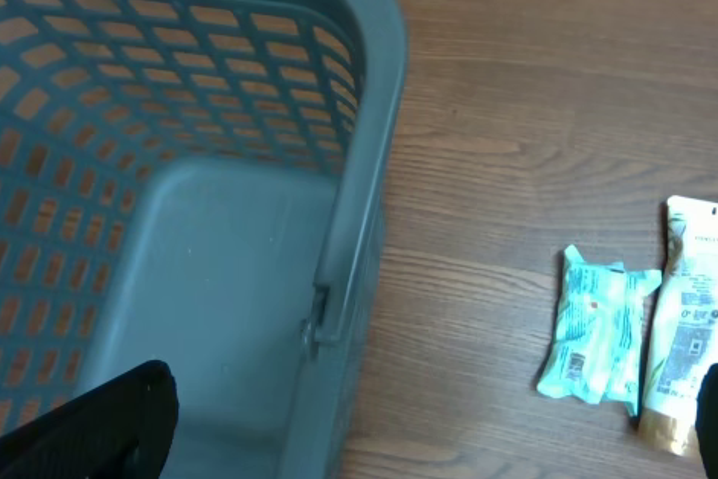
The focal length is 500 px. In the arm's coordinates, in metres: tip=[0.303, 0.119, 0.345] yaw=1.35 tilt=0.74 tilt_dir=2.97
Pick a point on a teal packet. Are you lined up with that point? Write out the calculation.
Teal packet: at (596, 351)
Spot straight below the gripper: (445, 366)
Error right in the image ~ 0.123 m
Error up in the image ~ 0.012 m
Image right, in the arm's axes = (cos(yaw), sin(yaw)) = (cos(1.35), sin(1.35)) = (0.219, 0.976)
Image up, in the arm's axes = (-sin(yaw), cos(yaw)) = (-0.976, 0.219)
Move = error right * image right + error up * image up = 0.123 * (0.219, 0.976) + 0.012 * (-0.976, 0.219) = (0.015, 0.123) m
New position = tip + move = (0.303, 0.119) + (0.015, 0.123) = (0.318, 0.242) m
Distance to move = sqrt(0.015**2 + 0.123**2) = 0.124 m
Lined up (within 0.02 m)? 0.124 >= 0.02, so no
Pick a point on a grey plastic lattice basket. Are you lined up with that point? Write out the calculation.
Grey plastic lattice basket: at (173, 70)
Spot straight below the gripper: (445, 366)
Error right in the image ~ -0.176 m
Error up in the image ~ 0.184 m
Image right, in the arm's axes = (cos(yaw), sin(yaw)) = (cos(1.35), sin(1.35)) = (0.219, 0.976)
Image up, in the arm's axes = (-sin(yaw), cos(yaw)) = (-0.976, 0.219)
Move = error right * image right + error up * image up = -0.176 * (0.219, 0.976) + 0.184 * (-0.976, 0.219) = (-0.218, -0.131) m
New position = tip + move = (0.303, 0.119) + (-0.218, -0.131) = (0.085, -0.012) m
Distance to move = sqrt((-0.218)**2 + (-0.131)**2) = 0.254 m
Lined up (within 0.02 m)? 0.254 >= 0.02, so no
